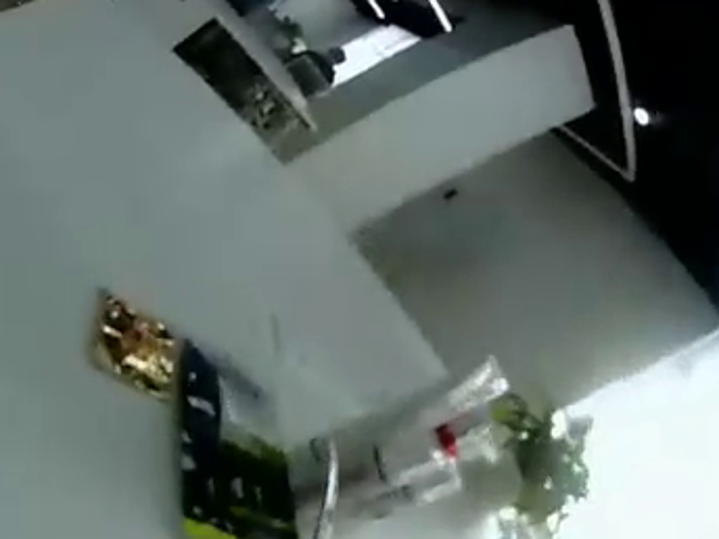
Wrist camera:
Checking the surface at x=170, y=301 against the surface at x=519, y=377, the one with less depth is the surface at x=170, y=301.
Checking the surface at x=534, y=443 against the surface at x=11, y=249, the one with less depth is the surface at x=11, y=249.
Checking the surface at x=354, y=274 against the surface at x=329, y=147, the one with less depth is the surface at x=354, y=274.
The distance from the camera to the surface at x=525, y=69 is 241.2 centimetres.
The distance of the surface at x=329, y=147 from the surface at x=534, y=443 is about 205.2 centimetres.
